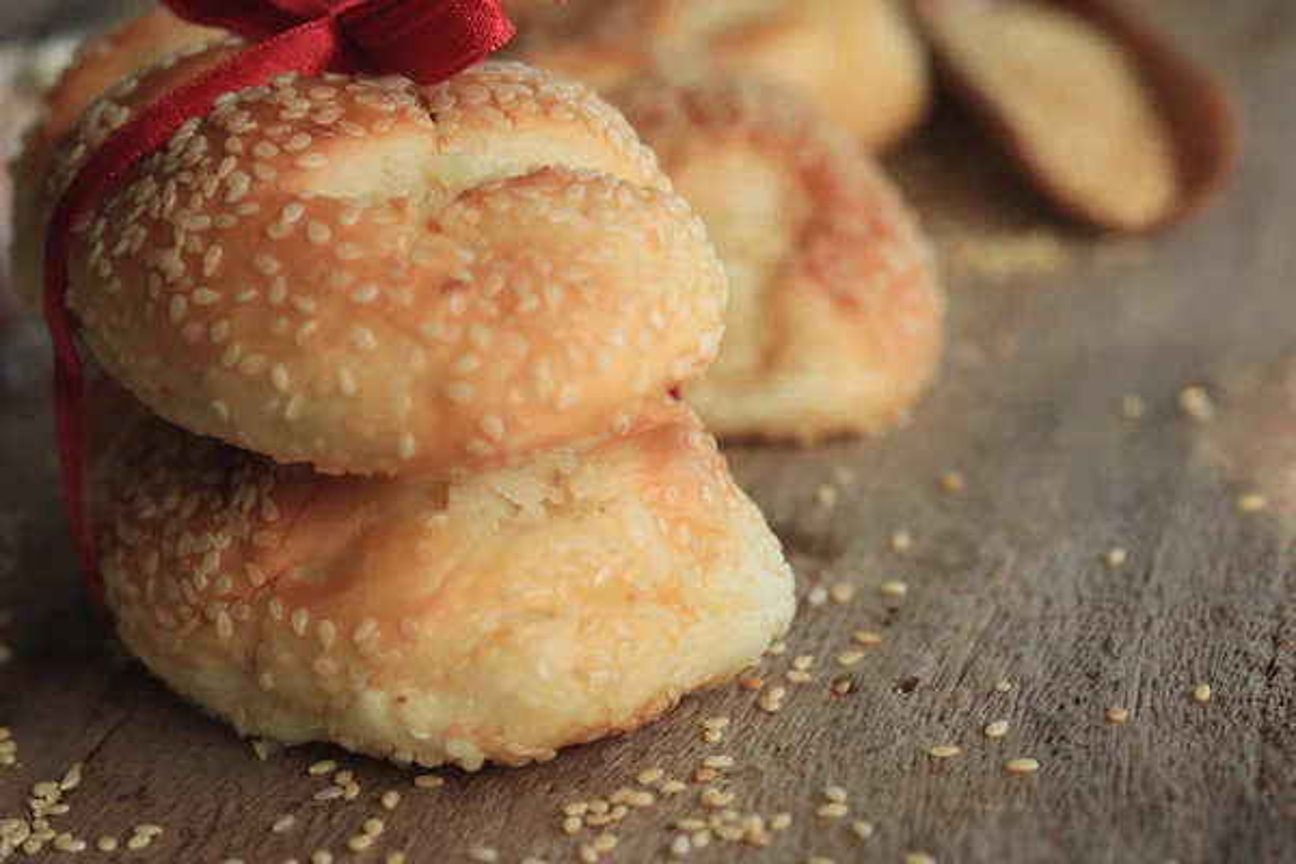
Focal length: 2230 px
What is the true length of the sesame seed bun located at 389,266, not its size in pixels? Answer: 7.8 cm
How long do you think the bottom bread roll located at 430,586 is? Answer: 8.2 cm
Tell me the distance between the camera and the sesame seed bun located at 389,266. Answer: 24.7 cm
Quick one: depth of the bottom bread roll located at 430,586? Answer: 25.9 cm
